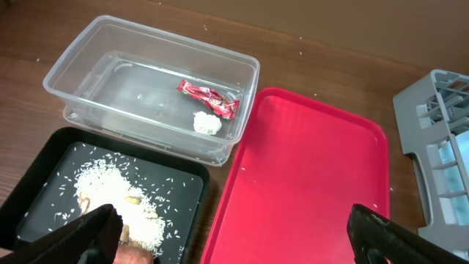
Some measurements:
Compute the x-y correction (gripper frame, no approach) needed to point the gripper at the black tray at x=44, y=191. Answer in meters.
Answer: left 0.306 m / down 0.179 m
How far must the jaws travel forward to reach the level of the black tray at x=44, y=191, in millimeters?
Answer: 225 mm
